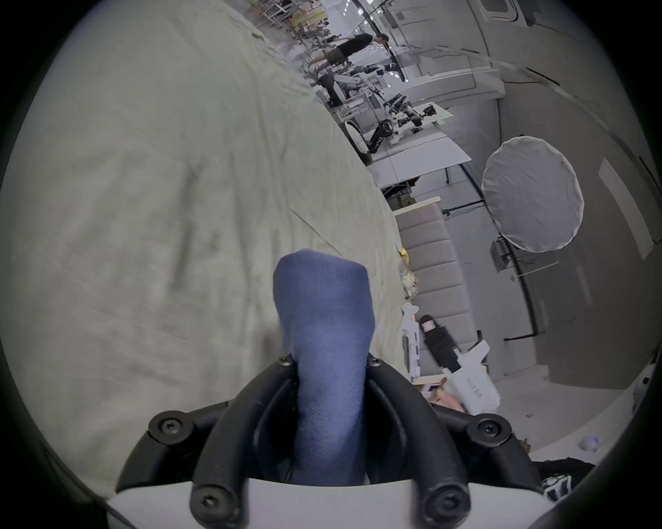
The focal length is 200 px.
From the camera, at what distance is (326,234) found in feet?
1.253

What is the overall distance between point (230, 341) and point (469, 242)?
27.561 feet

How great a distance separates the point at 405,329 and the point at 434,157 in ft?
9.725

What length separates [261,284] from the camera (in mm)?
210

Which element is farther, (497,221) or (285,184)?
(497,221)

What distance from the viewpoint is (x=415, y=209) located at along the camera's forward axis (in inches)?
51.91

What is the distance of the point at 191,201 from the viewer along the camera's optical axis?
151mm

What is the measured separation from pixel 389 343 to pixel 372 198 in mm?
658

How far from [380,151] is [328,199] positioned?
373.6cm

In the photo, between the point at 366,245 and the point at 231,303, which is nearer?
the point at 231,303

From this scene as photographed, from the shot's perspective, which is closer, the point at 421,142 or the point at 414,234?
the point at 414,234

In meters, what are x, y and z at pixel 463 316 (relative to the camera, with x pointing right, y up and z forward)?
(0.726, -0.284, 0.902)

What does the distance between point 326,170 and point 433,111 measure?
2.777m

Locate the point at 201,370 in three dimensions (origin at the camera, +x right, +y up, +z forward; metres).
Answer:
(-0.107, -0.087, 0.123)

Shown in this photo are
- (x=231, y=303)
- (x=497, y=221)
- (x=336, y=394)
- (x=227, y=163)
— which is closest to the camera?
(x=336, y=394)

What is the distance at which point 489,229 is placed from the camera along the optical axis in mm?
6058

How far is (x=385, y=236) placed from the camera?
0.913 m

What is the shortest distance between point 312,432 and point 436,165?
3.239 m

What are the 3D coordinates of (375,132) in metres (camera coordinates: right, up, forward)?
(0.642, 1.909, 2.359)

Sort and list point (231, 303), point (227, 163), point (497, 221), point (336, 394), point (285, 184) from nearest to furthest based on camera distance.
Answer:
point (336, 394) < point (231, 303) < point (227, 163) < point (285, 184) < point (497, 221)

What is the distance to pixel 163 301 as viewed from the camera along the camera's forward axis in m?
0.114

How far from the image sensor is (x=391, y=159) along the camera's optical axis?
10.189 feet

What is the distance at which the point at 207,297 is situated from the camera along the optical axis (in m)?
0.150
